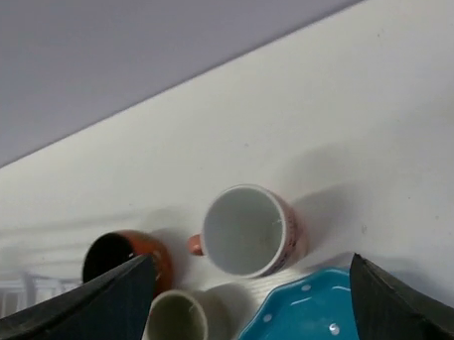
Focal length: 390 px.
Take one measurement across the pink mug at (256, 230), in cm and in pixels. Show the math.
Actual span ≈ 6.7 cm
Edges: (230, 274), (278, 196)
Span in the image = √((278 − 230)² + (274 − 196)²) = 92 px
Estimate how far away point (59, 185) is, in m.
0.497
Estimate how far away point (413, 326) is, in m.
0.084
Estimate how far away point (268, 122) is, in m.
0.385
